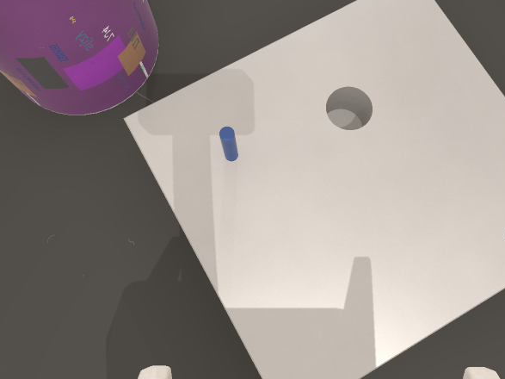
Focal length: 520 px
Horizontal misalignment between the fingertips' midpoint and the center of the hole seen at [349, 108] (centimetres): 10 centimetres
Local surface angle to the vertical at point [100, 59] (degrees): 0°
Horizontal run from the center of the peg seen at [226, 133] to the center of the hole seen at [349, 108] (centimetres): 5 centimetres
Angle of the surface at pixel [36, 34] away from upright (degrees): 0°
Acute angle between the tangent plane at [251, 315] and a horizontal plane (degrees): 0°
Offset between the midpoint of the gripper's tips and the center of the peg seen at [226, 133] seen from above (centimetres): 8 centimetres
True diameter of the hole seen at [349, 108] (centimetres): 2 centimetres
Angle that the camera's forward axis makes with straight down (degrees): 14°
